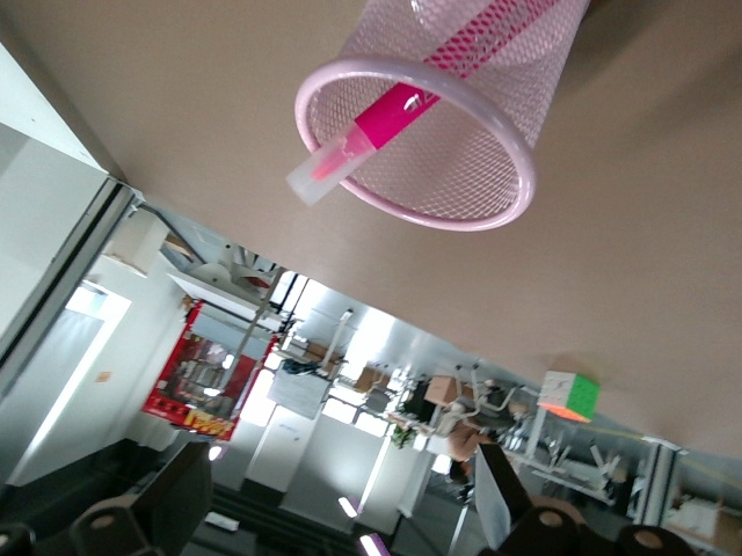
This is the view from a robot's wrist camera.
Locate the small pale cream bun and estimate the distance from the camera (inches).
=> I can't find the small pale cream bun in this picture.
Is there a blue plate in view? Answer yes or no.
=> no
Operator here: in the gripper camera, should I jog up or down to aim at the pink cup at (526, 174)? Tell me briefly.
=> Shift up, then it points at the pink cup at (526, 174).
